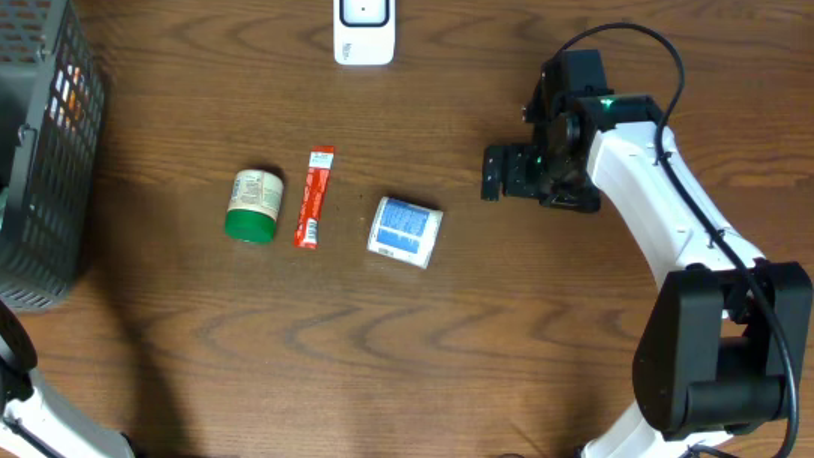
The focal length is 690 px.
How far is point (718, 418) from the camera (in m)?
0.480
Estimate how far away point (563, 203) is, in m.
0.796
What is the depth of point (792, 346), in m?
0.464
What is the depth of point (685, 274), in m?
0.465
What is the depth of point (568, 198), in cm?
79.3
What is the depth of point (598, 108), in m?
0.620
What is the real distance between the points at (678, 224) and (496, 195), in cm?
31.5
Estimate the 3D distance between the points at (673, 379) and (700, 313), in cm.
5.1
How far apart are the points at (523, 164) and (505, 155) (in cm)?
3.0
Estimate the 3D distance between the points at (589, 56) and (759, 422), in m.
0.376
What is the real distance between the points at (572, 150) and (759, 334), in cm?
23.0
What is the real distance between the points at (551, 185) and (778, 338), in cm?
32.4
